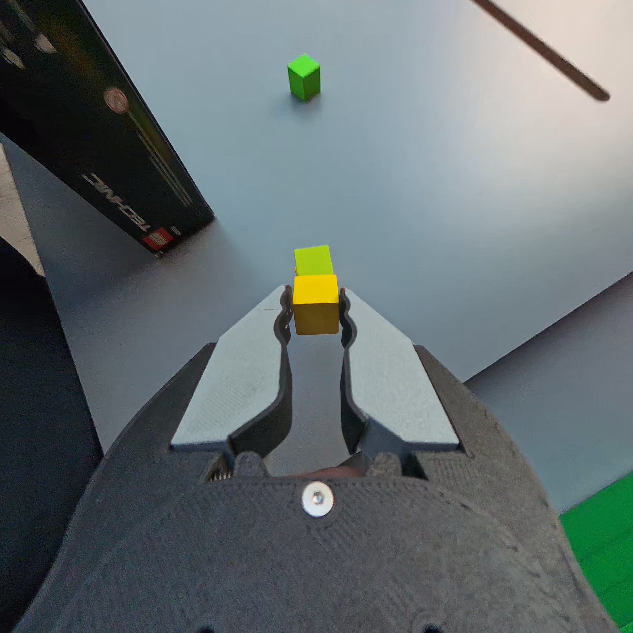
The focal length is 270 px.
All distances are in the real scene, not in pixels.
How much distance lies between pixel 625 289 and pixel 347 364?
1.268ft

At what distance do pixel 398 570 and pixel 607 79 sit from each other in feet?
1.642

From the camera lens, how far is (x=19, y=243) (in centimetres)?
115.4

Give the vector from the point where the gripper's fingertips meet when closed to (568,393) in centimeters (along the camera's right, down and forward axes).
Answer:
(25.2, 9.1, 11.3)

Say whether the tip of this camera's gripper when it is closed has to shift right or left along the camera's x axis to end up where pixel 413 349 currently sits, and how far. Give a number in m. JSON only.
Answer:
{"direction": "right", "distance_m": 0.034}

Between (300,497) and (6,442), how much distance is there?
0.242 meters

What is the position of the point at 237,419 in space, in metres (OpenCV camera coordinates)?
(-0.020, 0.027, 0.068)

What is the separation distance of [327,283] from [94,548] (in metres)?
0.124

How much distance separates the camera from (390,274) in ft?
0.792

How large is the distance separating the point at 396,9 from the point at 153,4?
1.057 feet

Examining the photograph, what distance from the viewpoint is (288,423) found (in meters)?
0.075

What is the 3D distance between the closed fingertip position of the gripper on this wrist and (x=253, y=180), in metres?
0.187

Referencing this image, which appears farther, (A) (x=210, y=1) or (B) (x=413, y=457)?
(A) (x=210, y=1)

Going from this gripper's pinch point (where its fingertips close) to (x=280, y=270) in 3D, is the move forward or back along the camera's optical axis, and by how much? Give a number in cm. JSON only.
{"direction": "forward", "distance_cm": 9.3}

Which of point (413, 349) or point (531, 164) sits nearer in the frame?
point (413, 349)

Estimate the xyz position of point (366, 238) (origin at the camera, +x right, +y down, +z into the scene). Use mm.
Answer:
(48, -74, 252)

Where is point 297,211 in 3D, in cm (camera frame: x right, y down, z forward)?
(-1.8, -10.4, 26.2)

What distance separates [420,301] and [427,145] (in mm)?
173

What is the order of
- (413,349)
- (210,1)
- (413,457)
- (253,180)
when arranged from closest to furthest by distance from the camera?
(413,457)
(413,349)
(253,180)
(210,1)

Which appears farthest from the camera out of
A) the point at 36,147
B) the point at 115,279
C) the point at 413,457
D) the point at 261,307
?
the point at 115,279

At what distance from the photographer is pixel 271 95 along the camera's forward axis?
0.305m

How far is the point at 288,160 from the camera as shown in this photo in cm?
27.9

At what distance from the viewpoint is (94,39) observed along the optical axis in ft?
0.413

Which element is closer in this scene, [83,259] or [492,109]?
[83,259]

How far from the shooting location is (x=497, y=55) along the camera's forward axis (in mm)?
310

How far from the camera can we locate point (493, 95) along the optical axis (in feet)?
0.964

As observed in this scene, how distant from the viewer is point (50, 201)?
0.275 m
